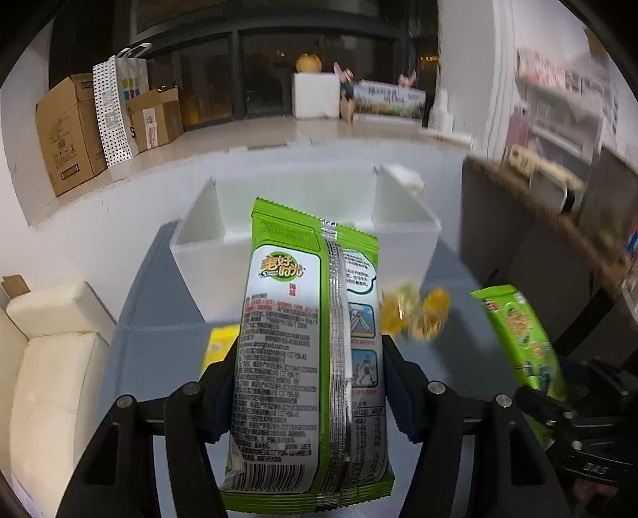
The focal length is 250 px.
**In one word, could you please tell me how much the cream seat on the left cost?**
Unknown

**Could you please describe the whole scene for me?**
A black gripper is holding up a green and white snack packet in an indoor room with white walls. Behind it are a grey surface with a white bin and some small packages, and a curved window ledge with cardboard boxes and other items. A cream padded seat is on the left, and a cluttered shelf and another dark gripper-like device are on the right.

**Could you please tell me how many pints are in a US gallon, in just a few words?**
Eight pints

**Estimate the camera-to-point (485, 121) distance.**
About 49.8 cm

